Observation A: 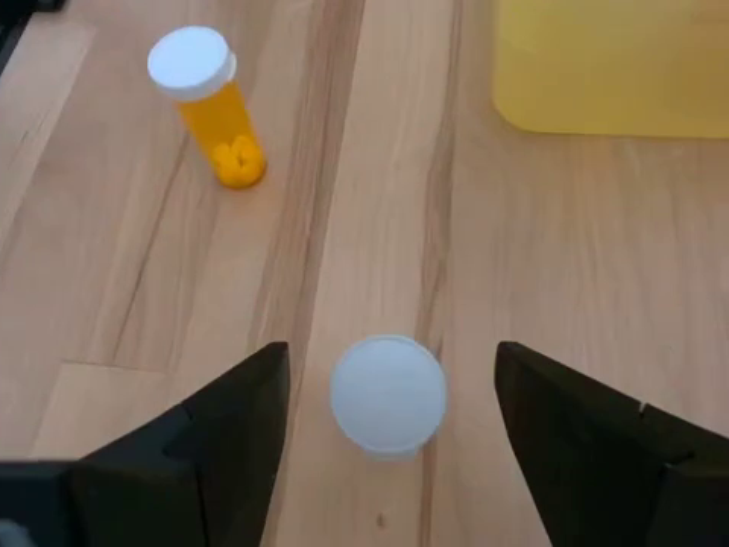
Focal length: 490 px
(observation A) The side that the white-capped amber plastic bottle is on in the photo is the left.
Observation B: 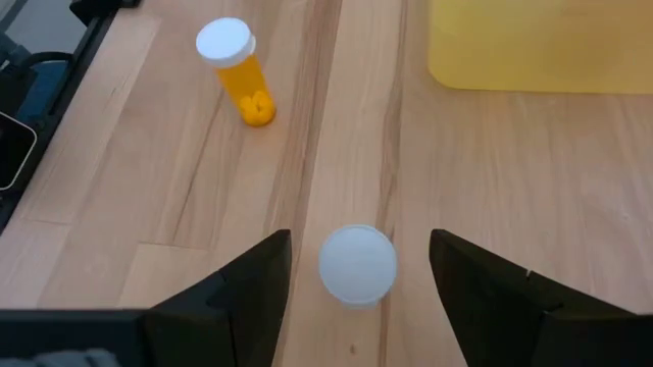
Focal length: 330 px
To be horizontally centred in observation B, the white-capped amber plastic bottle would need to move right.
